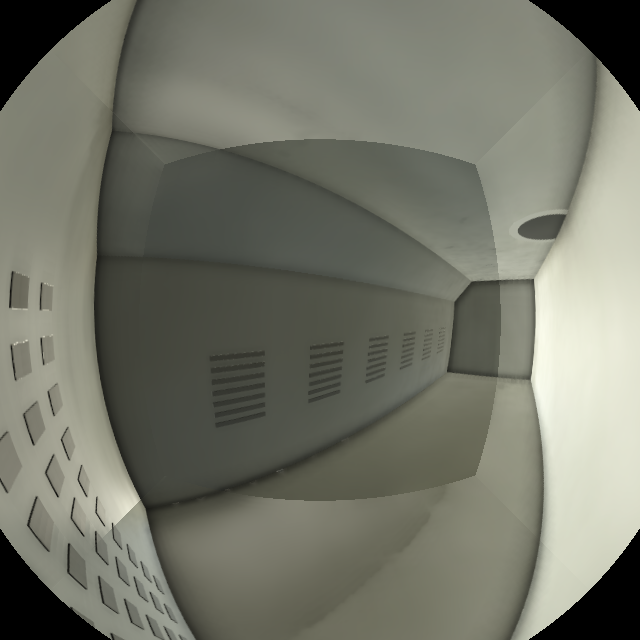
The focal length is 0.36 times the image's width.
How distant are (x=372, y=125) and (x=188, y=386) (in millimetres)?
292

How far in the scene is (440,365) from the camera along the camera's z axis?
2.555ft

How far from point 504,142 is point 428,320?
57.9 cm

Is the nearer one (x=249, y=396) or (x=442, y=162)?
(x=442, y=162)

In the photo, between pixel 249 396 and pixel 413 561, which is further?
pixel 249 396

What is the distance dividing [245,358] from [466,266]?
1.994 ft

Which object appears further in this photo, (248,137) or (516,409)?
(516,409)

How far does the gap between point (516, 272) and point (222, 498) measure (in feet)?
2.97

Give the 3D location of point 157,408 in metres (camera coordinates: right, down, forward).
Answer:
(-0.171, 0.093, 0.188)

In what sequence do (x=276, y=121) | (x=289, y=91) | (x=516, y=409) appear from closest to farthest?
1. (x=289, y=91)
2. (x=276, y=121)
3. (x=516, y=409)

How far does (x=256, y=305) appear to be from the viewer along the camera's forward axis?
26.3 centimetres

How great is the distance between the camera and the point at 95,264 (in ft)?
0.44

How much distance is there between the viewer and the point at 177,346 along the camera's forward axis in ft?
0.67

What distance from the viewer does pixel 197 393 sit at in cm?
22.0

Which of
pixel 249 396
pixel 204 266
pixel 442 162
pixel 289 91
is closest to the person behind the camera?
pixel 289 91

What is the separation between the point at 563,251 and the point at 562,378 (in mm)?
203

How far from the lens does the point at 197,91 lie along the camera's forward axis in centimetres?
7.5

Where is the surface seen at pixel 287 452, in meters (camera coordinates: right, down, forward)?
(-0.050, 0.205, 0.314)

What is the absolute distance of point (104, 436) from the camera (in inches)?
4.63

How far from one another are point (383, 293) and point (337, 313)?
0.453ft

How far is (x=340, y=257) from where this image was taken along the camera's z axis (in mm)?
319

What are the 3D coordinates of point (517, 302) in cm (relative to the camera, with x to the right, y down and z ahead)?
(74.3, -6.6, 64.0)

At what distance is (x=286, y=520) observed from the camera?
0.20 m
